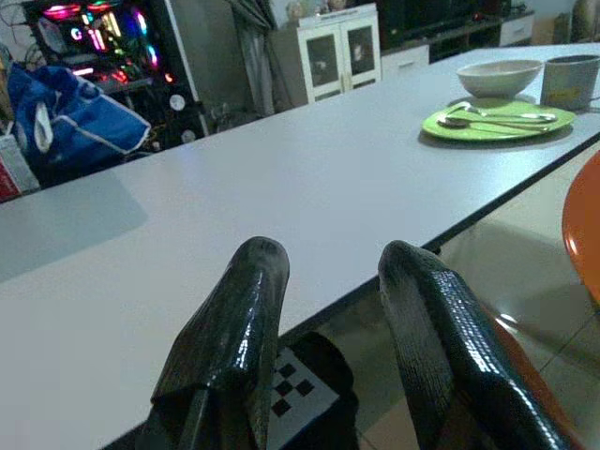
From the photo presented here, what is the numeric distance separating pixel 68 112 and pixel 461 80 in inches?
33.11

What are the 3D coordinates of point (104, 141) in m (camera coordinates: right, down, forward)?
(-0.459, -0.195, 0.880)

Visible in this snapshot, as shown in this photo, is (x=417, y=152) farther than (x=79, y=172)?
No

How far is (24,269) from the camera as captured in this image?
46.0cm

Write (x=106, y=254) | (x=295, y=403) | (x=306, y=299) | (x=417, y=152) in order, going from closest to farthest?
(x=306, y=299) < (x=106, y=254) < (x=417, y=152) < (x=295, y=403)

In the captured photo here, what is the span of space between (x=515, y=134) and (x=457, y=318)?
1.875 ft

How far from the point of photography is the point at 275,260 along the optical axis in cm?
8.8

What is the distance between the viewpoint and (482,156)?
20.57 inches

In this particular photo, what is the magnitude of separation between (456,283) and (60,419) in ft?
0.960

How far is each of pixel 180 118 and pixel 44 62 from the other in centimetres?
47.0

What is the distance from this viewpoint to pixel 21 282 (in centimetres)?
43.4

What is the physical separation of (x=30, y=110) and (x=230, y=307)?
3.168 ft

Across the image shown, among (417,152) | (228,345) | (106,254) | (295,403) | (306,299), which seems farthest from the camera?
(295,403)

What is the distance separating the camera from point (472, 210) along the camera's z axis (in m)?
0.400

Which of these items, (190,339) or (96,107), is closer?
(190,339)

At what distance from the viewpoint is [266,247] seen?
92 millimetres

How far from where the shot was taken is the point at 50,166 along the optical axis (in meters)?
0.834

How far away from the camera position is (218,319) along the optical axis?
0.067 m

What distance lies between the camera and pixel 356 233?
39.9cm

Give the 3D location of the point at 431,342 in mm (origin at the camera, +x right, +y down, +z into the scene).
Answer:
(22, 20, 66)

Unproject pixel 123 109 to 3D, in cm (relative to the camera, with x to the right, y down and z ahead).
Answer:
(-43.6, -28.3, 92.4)

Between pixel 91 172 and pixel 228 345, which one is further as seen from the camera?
pixel 91 172

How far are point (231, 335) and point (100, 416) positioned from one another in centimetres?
25.1
